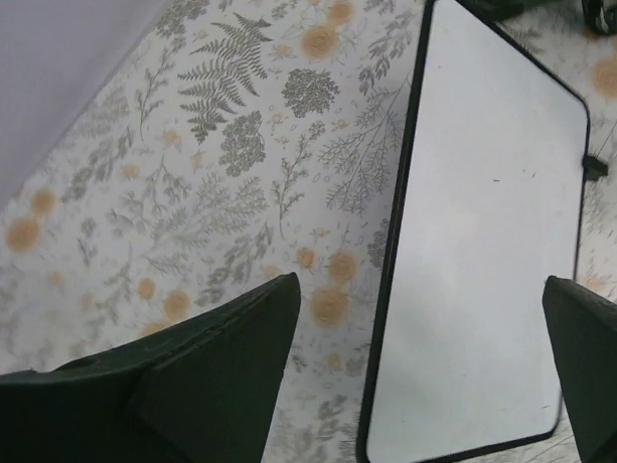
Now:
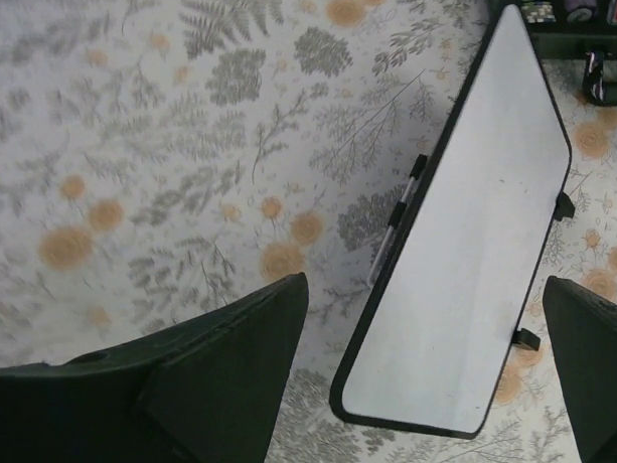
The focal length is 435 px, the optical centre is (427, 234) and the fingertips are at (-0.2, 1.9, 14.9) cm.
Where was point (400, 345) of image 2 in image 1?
[431, 381]
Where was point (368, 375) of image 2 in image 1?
[391, 430]
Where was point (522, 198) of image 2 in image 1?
[532, 183]
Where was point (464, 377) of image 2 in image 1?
[517, 386]
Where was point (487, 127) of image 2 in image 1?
[458, 127]
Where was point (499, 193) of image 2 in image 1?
[498, 191]
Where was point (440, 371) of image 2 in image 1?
[483, 393]
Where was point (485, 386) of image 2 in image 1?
[549, 382]
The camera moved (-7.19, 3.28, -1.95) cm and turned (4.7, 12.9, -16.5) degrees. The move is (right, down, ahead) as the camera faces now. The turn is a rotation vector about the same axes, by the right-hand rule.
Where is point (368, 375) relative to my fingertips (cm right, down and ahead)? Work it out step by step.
Match in image 1: (391, 430)
Lens distortion: small
With the camera's turn undone = (391, 430) rotated by (-4.7, -12.9, 16.5) degrees = (219, 453)
Parallax in x = 219 - 368 = -149 px
Pixels from centre = 219 - 427 = -208 px
Depth = (focal length * move right - pixels from centre * move ahead) / parallax = (435 * (-7.19) - (-208) * (-1.95)) / (-149) = (-3127.65 - 405.6) / (-149) = -3533.25 / (-149) = 23.7 cm
Right of the camera = (x - centre x) * depth / focal length = (368 - 427) * 23.7 / 435 = -3.2 cm
Down from the camera = (y - centre y) * depth / focal length = (375 - 234) * 23.7 / 435 = 7.7 cm
From the fingertips = (right, down, depth) - fingertips = (-3.2, 7.7, 23.7) - (-0.2, 1.9, 14.9) = (-3.0, 5.8, 8.8) cm
If I closed now, would that point be between the fingertips? no
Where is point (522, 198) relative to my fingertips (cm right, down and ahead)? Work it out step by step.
Match in image 1: (532, 183)
Lens distortion: small
With the camera's turn undone = (532, 183) rotated by (-4.7, -12.9, 16.5) degrees = (438, 237)
Parallax in x = 438 - 522 = -84 px
Pixels from centre = 438 - 427 = 11 px
Depth = (focal length * move right - pixels from centre * move ahead) / parallax = (435 * (-7.19) - 11 * (-1.95)) / (-84) = (-3127.65 - (-21.45)) / (-84) = -3106.2 / (-84) = 37.0 cm
Right of the camera = (x - centre x) * depth / focal length = (522 - 427) * 37.0 / 435 = 8.1 cm
Down from the camera = (y - centre y) * depth / focal length = (198 - 234) * 37.0 / 435 = -3.1 cm
From the fingertips = (right, down, depth) - fingertips = (8.1, -3.1, 37.0) - (-0.2, 1.9, 14.9) = (8.3, -5.0, 22.1) cm
If I closed now, would that point be between the fingertips? no
